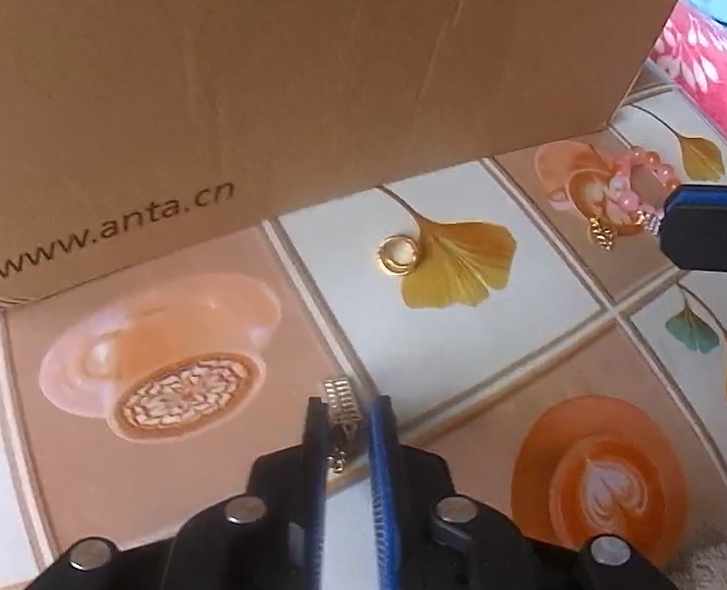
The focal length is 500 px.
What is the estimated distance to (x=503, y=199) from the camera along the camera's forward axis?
0.187 m

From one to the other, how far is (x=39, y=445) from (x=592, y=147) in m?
0.257

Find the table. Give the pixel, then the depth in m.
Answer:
(147, 335), 0.134 m

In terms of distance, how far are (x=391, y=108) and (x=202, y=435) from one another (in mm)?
110

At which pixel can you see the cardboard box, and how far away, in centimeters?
(212, 77), 10.5 centimeters

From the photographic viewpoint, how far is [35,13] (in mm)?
68

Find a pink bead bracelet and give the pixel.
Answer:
[636,177]

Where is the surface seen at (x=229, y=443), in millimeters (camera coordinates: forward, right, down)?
(122, -34, 39)

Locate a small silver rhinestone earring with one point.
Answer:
(341, 399)

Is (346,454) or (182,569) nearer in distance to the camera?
(182,569)

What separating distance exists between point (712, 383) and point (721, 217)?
90 mm

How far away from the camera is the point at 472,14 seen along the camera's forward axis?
4.95 inches

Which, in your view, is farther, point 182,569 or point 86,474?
point 86,474

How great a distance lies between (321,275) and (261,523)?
92 millimetres

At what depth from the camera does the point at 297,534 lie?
75 millimetres

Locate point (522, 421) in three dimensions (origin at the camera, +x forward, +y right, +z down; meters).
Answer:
(0.137, 0.047, 0.037)

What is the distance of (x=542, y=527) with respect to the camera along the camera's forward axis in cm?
12.0

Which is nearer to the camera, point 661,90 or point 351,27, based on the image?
point 351,27

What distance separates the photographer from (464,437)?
132 mm

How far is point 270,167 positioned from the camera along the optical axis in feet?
0.465

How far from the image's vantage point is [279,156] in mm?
139
